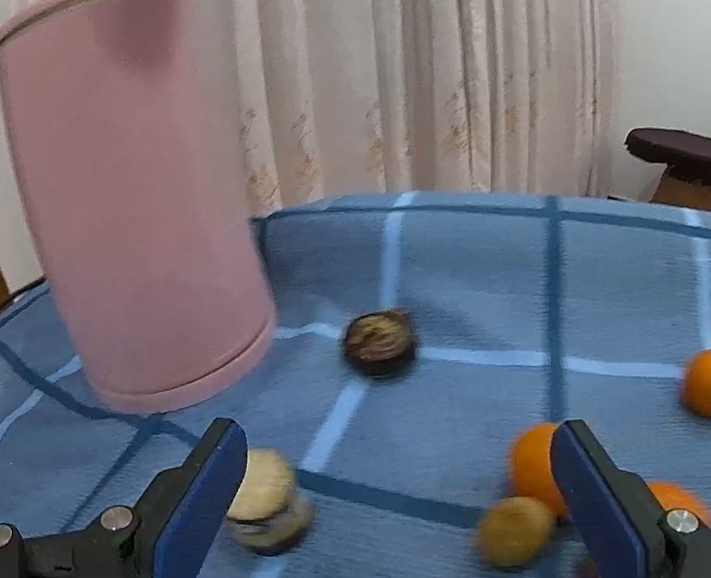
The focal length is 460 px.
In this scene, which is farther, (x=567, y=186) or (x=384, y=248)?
(x=567, y=186)

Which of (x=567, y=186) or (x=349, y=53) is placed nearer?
(x=349, y=53)

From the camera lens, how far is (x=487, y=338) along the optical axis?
261mm

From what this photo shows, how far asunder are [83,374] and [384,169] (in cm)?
109.2

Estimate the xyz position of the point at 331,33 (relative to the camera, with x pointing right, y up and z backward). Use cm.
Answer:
(-7.0, 61.9, -99.1)

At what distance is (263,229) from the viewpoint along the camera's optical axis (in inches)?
13.62

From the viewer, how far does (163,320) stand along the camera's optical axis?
22.5 cm

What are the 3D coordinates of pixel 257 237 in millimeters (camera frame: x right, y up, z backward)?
(-76, 40, -347)

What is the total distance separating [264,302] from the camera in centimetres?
29.0

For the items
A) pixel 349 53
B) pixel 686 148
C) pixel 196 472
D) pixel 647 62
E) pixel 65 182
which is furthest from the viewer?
pixel 647 62

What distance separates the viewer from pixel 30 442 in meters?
0.21

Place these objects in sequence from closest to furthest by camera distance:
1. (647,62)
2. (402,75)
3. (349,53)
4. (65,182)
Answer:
(65,182) < (349,53) < (402,75) < (647,62)

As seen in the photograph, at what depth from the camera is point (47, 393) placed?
25.3 centimetres

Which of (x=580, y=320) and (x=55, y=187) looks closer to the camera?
(x=55, y=187)

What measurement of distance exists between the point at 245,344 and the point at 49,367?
159 mm

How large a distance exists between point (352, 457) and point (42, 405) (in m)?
0.21

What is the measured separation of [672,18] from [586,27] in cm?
59.7

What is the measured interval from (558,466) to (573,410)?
11.6 cm

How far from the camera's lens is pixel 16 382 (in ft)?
0.83

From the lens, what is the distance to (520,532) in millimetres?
135

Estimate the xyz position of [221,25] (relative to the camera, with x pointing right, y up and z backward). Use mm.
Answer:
(-283, 533, -793)

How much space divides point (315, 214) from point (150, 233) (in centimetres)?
14.3

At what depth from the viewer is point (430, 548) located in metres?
0.15
